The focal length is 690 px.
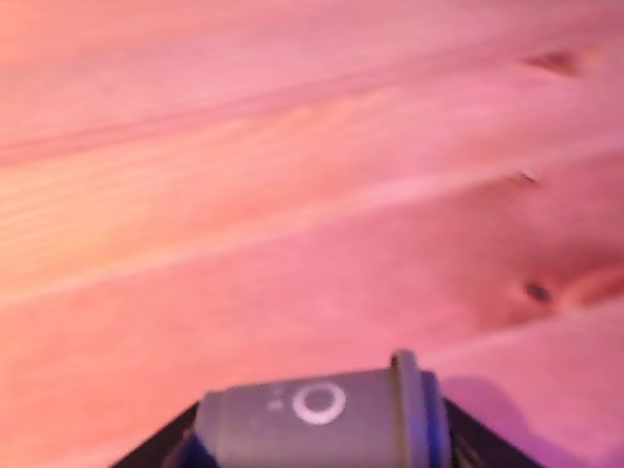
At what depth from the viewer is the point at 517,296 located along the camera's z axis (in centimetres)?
17.5

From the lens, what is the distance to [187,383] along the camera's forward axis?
158mm

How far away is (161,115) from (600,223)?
0.437ft

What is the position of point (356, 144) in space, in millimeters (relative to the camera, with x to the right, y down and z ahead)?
(13, -27, 210)

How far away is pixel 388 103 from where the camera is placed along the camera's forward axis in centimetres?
22.2

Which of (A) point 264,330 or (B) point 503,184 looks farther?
(B) point 503,184

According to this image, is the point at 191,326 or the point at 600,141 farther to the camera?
the point at 600,141

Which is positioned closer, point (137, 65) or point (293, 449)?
point (293, 449)

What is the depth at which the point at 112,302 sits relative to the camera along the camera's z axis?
0.173 metres

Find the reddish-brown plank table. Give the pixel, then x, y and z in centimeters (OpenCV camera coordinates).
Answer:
[256,173], at (-1.6, -1.8, 20.2)

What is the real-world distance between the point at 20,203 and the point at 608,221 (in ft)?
0.535

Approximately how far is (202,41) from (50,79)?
53mm

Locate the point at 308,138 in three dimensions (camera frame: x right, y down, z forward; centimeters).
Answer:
(-0.1, -2.9, 21.2)

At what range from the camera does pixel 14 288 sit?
175 millimetres

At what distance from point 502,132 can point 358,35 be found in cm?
6.5

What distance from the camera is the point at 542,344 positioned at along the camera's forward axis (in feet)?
0.547

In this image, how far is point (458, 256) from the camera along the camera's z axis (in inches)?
7.21

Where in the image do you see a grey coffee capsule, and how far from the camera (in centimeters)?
(317,449), 10.6 centimeters

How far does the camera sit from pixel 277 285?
177mm
